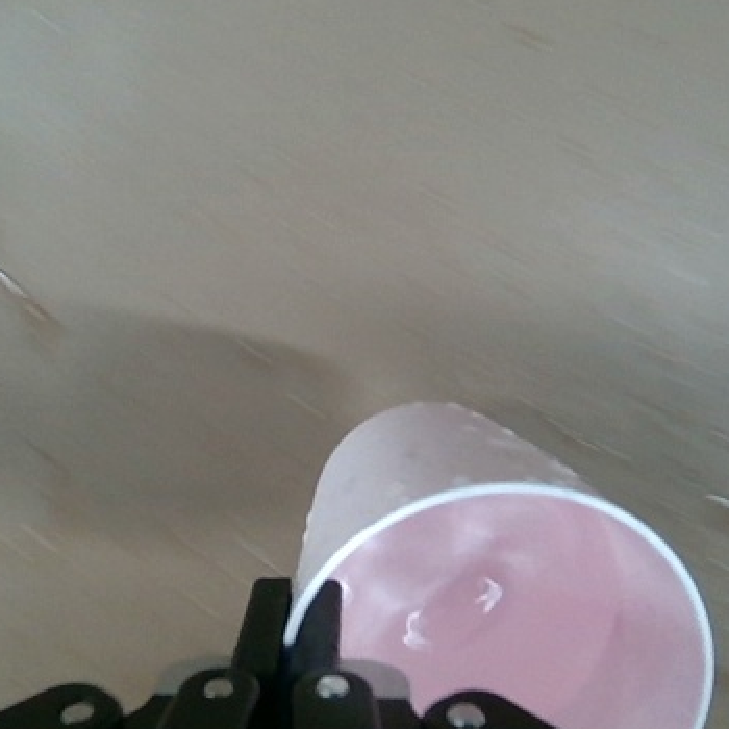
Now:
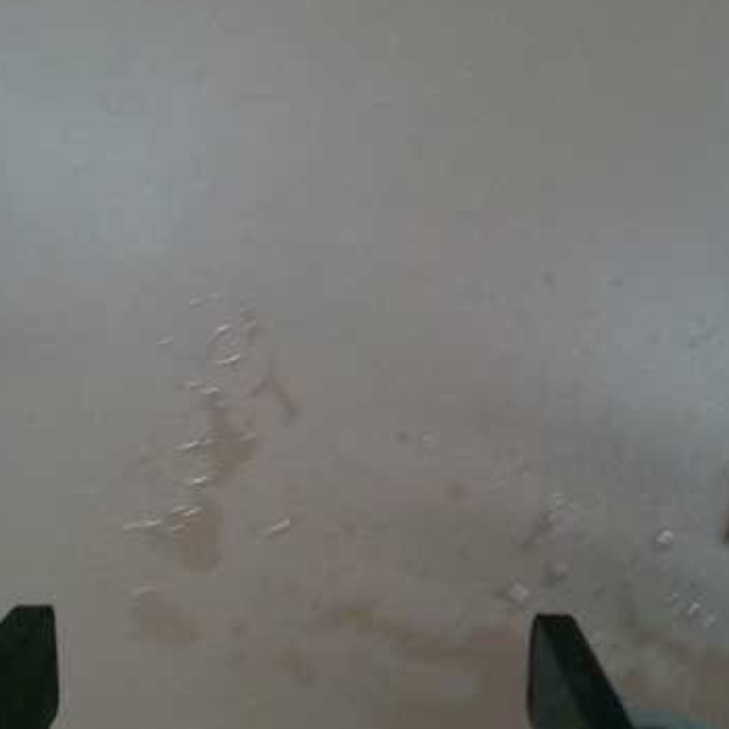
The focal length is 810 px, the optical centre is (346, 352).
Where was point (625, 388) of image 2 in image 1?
[670, 238]
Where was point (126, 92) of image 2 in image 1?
out of view
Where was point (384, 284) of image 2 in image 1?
[202, 47]
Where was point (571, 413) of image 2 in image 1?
[572, 289]
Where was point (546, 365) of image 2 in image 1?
[524, 200]
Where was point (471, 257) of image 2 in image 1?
out of view
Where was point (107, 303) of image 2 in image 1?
out of view
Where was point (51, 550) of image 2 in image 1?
out of view
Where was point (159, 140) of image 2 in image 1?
out of view
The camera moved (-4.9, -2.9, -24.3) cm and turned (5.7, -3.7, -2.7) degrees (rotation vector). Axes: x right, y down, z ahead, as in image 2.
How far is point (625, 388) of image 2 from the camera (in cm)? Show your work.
Same point in image 1: (670, 238)
Lens distortion: small
Corrected for the turn = (670, 238) rotated by (-5.7, 3.7, 2.7) degrees = (733, 334)
Shift in x = 733 - 625 = 108 px
Pixels from centre = 733 - 346 = 387 px
Depth = (focal length * move right - pixels from centre * move ahead) / shift = (810 * (-4.9) - 387 * (-24.3)) / 108 = (-3969 - (-9404.1)) / 108 = 5435.1 / 108 = 50.3 cm
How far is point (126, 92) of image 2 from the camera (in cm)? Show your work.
Same point in image 1: out of view, so can't triangulate
Depth by eye ~ 49.8 cm
